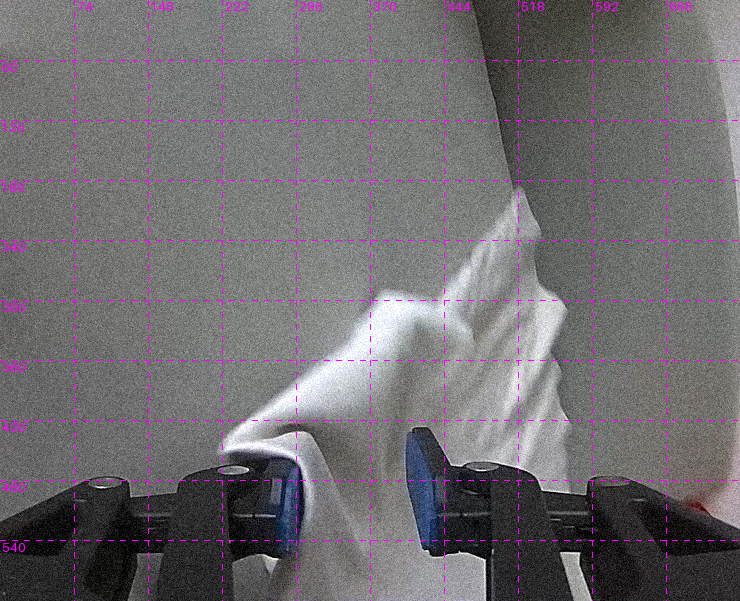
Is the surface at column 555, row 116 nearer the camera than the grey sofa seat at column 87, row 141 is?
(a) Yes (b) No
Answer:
(b)
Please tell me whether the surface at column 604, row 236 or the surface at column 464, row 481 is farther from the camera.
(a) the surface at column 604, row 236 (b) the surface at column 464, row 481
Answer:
(a)
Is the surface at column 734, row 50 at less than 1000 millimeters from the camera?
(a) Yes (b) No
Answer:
(a)
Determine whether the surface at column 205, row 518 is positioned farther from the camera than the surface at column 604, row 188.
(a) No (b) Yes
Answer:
(a)
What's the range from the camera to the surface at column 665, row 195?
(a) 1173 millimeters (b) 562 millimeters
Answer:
(b)
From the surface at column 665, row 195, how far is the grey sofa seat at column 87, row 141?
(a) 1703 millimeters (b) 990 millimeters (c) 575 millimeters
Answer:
(c)
